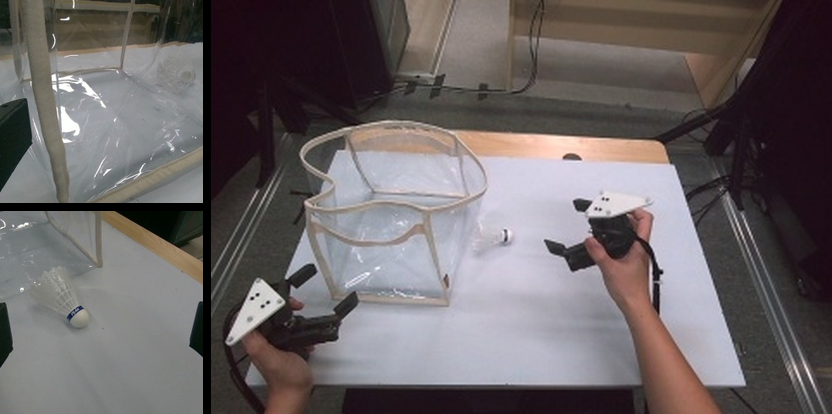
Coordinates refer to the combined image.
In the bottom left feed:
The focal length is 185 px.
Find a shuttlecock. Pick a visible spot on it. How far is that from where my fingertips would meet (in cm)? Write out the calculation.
Where the fingertips would meet: pixel (102, 323), depth ~ 11.2 cm
Shuttlecock: pixel (63, 296), depth ~ 23.2 cm
Forward = object depth - fingertip depth = 23.2 - 11.2 = 12.0 cm
Right of the fingertips ~ -4.0 cm
Down from the fingertips ~ -2.6 cm
Distance = sqrt(forward**2 + right**2 + down**2) = sqrt(12.0**2 + (-4.0)**2 + (-2.6)**2) = 12.9 cm
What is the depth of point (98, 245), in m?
0.307
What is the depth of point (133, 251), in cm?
37.2
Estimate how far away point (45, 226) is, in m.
0.419
